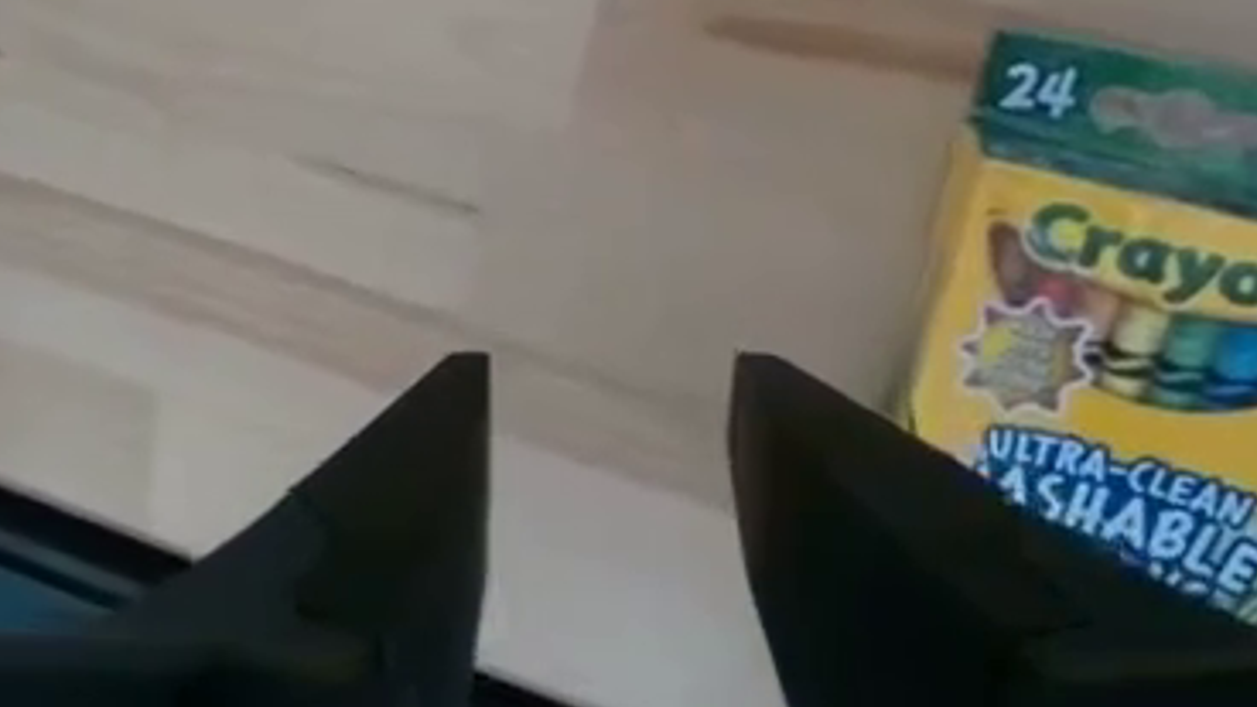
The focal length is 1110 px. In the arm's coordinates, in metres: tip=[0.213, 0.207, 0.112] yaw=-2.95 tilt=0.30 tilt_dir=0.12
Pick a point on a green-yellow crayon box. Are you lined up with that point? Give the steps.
Green-yellow crayon box: pixel (1186, 360)
Spot straight below the gripper: (753, 100)
Gap right in the image ≈ 0.077 m
Gap up in the image ≈ -0.032 m
Image right, in the arm's axes = (cos(yaw), sin(yaw)) = (cos(-2.95), sin(-2.95)) = (-0.982, -0.190)
Image up, in the arm's axes = (-sin(yaw), cos(yaw)) = (0.190, -0.982)
Move = gap right · image right + gap up · image up = 0.077 · (-0.982, -0.190) + (-0.032) · (0.190, -0.982) = (-0.082, 0.017) m
New position = tip + move = (0.213, 0.207) + (-0.082, 0.017) = (0.131, 0.224) m
Distance to move = √((-0.082)² + 0.017²) = 0.084 m
Lined up (within 0.02 m)? 0.084 ≥ 0.02, so no
